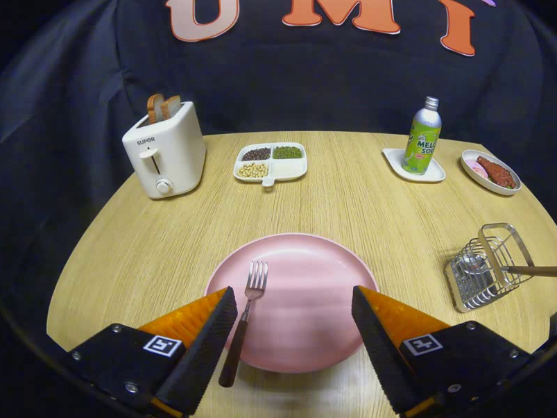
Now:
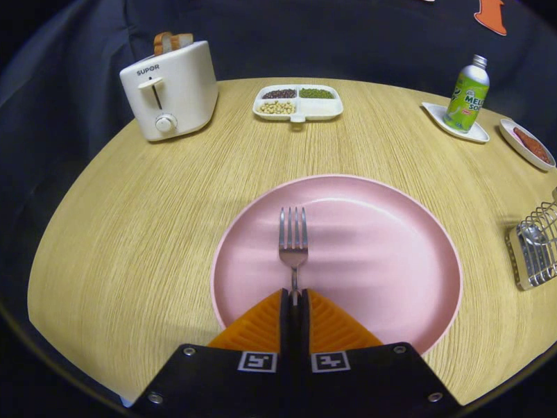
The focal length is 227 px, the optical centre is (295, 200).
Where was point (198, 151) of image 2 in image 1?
[191, 209]
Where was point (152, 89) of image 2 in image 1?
[151, 158]
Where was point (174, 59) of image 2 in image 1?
[166, 131]
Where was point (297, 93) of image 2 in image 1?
[271, 153]
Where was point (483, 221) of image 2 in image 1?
[421, 257]
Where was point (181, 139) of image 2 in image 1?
[177, 198]
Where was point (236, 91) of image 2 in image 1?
[221, 148]
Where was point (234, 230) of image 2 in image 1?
[218, 273]
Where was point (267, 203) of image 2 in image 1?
[241, 254]
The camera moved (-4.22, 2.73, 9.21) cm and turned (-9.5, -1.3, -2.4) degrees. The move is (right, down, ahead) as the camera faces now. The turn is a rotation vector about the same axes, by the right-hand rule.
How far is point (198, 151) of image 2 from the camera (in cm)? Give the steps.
Same point in image 1: (191, 209)
Lens distortion: too large to triangulate
Estimated depth: about 30.6 cm
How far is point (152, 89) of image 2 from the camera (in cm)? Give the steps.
Same point in image 1: (151, 158)
Lens distortion: too large to triangulate
Estimated depth: about 23.9 cm
